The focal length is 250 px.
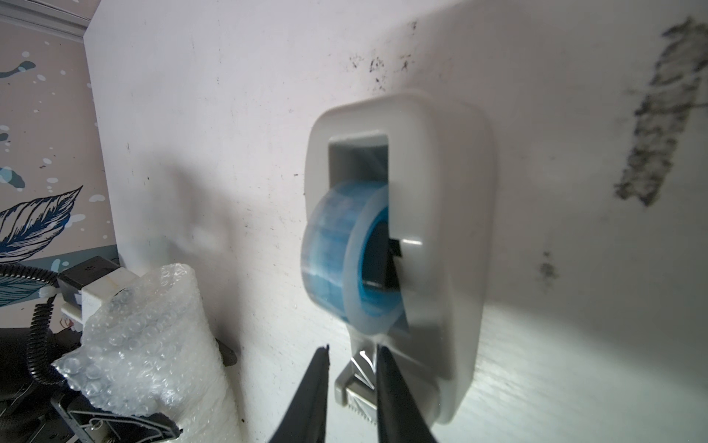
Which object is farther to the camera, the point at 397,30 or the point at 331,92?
the point at 331,92

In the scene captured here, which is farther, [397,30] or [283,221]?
[283,221]

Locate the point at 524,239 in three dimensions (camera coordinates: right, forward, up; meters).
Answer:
(0.065, 0.093, -0.007)

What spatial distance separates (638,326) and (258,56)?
22.8cm

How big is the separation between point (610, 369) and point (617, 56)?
0.306ft

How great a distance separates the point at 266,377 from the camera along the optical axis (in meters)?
0.231

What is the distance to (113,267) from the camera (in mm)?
215

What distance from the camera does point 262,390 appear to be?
23.8 centimetres

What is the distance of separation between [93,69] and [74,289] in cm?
54.1

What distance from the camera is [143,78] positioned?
0.323m

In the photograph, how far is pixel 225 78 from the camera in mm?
202

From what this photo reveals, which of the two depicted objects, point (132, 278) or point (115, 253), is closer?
point (132, 278)

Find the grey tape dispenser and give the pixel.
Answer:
[451,192]

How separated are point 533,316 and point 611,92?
0.074 m

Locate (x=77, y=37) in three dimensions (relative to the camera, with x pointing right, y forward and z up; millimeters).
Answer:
(-597, 538, 368)

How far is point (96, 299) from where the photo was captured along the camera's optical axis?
0.190 metres

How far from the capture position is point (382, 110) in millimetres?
70

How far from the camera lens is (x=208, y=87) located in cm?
22.1
